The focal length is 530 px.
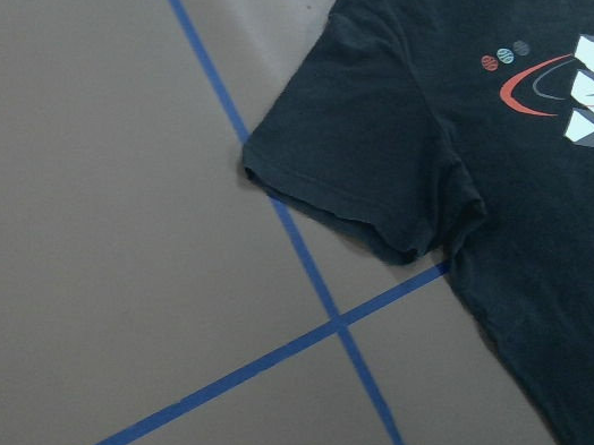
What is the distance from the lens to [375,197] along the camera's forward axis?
459 mm

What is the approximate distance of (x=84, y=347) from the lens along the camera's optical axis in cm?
38.0

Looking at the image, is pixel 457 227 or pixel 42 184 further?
pixel 457 227

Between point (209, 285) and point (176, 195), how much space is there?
8.0 cm

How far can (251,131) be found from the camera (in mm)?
464

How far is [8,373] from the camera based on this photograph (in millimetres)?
366

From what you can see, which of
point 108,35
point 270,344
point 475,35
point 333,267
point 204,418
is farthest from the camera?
point 475,35

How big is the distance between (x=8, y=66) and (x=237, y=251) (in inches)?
9.81

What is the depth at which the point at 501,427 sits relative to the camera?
1.358ft

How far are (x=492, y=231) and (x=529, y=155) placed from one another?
0.094 meters

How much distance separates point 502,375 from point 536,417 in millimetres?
41

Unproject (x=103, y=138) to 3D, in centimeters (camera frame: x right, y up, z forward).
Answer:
(-16.0, 6.9, 43.6)

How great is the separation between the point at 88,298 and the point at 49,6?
10.59 inches

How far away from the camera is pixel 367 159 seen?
18.60 inches

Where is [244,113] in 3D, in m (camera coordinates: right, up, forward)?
(-0.047, 0.097, 0.468)

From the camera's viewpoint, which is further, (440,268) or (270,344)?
(440,268)

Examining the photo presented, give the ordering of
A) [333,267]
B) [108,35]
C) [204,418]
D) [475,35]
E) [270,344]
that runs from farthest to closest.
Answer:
[475,35] > [108,35] > [333,267] > [270,344] > [204,418]

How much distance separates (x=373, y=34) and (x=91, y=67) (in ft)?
0.856

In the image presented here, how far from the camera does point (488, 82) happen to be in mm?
523

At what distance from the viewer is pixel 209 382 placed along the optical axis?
38.7 cm

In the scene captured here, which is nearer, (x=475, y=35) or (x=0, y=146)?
(x=0, y=146)

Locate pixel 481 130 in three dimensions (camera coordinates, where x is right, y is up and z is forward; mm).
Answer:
(174, 87, 498)

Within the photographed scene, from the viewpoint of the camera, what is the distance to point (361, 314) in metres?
0.425
